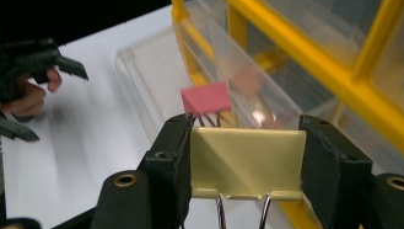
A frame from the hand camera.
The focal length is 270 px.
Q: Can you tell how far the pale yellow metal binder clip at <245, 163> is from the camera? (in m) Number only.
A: 0.093
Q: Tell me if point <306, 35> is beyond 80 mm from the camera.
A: yep
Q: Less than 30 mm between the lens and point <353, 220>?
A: nope
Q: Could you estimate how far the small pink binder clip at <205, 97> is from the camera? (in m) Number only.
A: 0.241
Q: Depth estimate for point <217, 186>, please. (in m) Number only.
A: 0.095
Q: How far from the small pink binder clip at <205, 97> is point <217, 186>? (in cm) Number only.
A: 15.2
